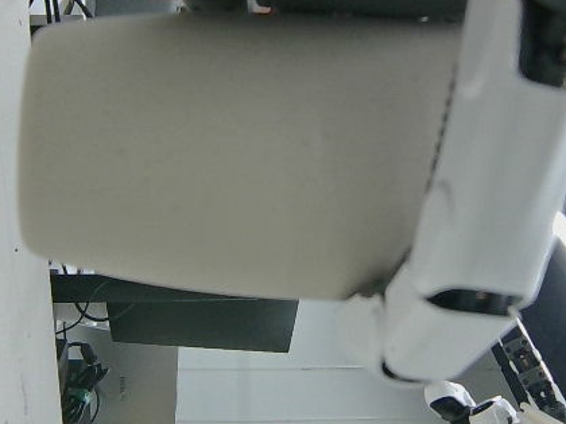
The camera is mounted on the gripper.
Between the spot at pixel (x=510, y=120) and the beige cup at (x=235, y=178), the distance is 1.7 inches.
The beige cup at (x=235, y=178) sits 3.9 inches from the camera.
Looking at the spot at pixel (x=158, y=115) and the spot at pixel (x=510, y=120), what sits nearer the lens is the spot at pixel (x=510, y=120).
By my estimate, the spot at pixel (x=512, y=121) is 2.9 inches from the camera.
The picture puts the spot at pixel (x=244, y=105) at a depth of 3.9 inches.
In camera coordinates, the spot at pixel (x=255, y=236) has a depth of 4.0 inches.
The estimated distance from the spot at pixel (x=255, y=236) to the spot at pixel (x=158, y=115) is 1.0 inches.
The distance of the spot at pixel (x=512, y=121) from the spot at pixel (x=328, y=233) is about 1.4 inches.
